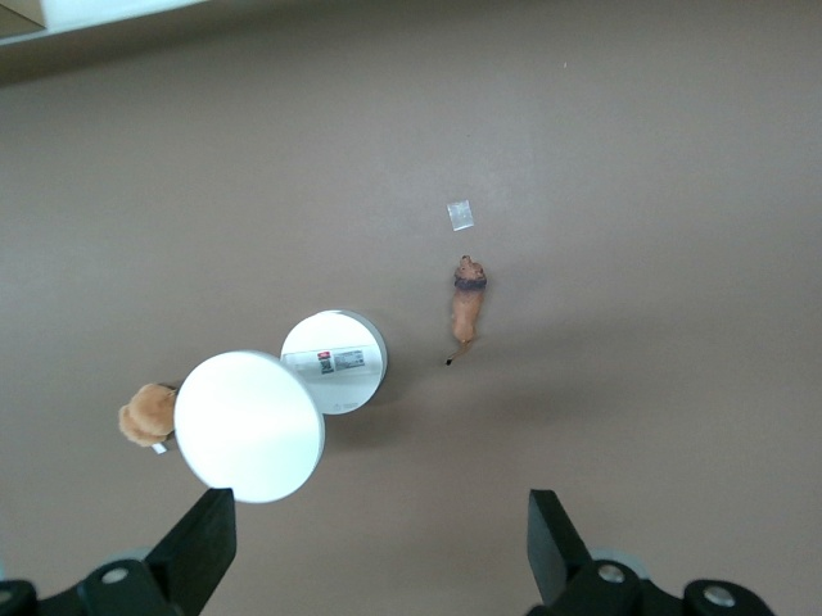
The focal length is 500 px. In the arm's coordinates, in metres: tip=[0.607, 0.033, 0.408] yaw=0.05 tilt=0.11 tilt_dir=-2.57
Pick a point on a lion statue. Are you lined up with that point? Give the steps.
Lion statue: pixel (468, 306)
Where the gripper would land: (442, 314)
Offset right in the picture ≈ 0.030 m
Offset up in the picture ≈ 0.018 m
Picture right, in the arm's axes = (cos(yaw), sin(yaw)) = (cos(0.05), sin(0.05)) = (0.999, 0.050)
Picture up, in the arm's axes = (-sin(yaw), cos(yaw)) = (-0.050, 0.999)
Move = offset right · picture right + offset up · picture up = 0.030 · (0.999, 0.050) + 0.018 · (-0.050, 0.999) = (0.029, 0.019) m
Target = tip + move = (0.607, 0.033) + (0.029, 0.019) = (0.636, 0.052) m
Distance to move = √(0.029² + 0.019²) = 0.035 m
Lined up (within 0.02 m)? 0.035 ≥ 0.02, so no
